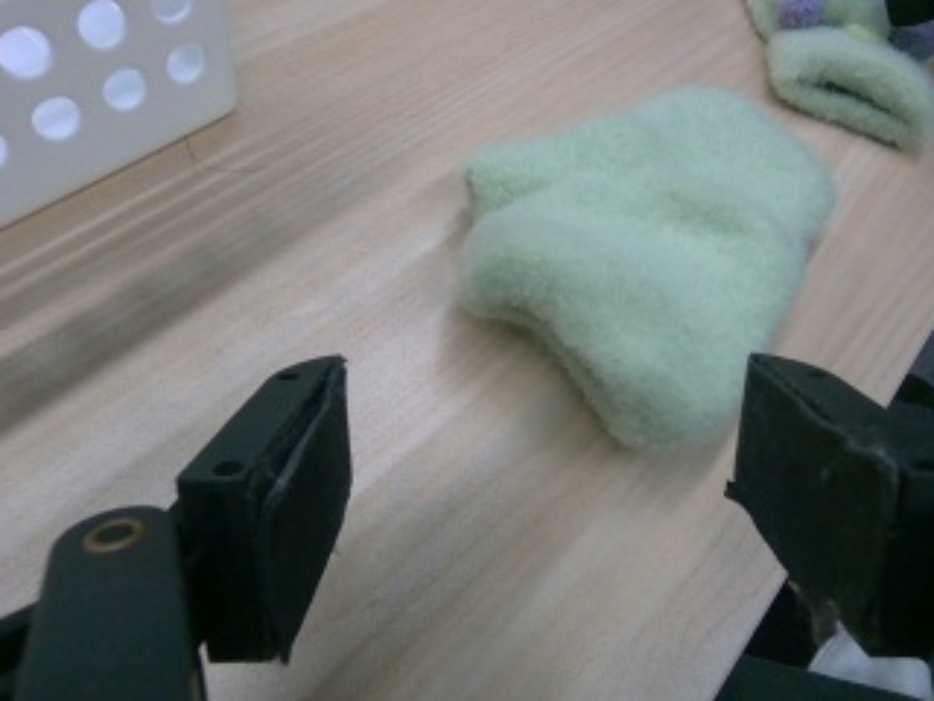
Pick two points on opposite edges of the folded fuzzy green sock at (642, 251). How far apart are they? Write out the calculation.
Real size ≈ 8.5 cm
Edge pixels: (471, 168), (781, 319)
Size in pixels = sqrt((781 - 471)^2 + (319 - 168)^2) = 345 px
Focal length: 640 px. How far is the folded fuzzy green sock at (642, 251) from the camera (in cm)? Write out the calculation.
Depth = focal length * real size / size in pixels = 640 * 8.5 / 345 = 15.8 cm
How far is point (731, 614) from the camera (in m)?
0.13
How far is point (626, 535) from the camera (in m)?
0.13
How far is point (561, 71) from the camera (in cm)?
20.3
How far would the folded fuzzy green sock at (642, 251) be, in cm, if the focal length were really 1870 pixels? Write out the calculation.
Depth = focal length * real size / size in pixels = 1870 * 8.5 / 345 = 46.1 cm
